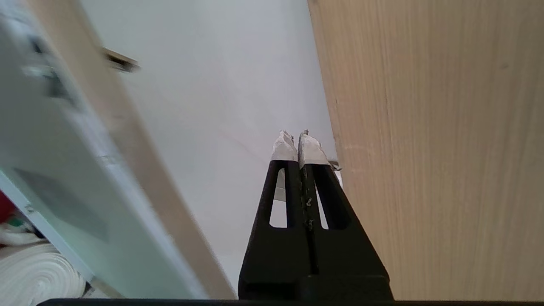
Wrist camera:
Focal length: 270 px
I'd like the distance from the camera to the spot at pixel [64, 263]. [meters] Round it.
about 0.63 m
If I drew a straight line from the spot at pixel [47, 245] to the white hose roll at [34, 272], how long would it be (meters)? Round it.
about 0.06 m
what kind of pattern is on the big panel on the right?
a light wood grain
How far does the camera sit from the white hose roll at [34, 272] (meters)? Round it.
about 0.59 m
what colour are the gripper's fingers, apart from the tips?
black
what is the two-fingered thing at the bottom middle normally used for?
it's used for gripping and picking things up.
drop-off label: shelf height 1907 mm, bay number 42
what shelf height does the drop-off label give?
the label gives a shelf height of 1907 mm.
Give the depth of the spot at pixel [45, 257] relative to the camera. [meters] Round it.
about 0.61 m
